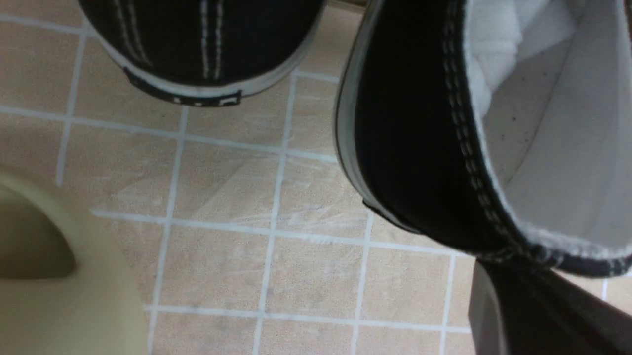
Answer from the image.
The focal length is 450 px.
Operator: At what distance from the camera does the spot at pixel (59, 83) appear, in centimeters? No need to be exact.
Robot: It's 20 cm away.
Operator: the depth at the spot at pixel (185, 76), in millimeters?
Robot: It's 103 mm away.
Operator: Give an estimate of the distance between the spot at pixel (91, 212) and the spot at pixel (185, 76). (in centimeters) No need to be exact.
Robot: About 12 cm apart.
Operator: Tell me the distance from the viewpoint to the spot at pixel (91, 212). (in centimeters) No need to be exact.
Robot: Roughly 19 cm from the viewpoint.
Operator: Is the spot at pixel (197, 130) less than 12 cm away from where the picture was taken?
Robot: no
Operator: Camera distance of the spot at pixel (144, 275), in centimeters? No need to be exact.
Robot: Roughly 20 cm.
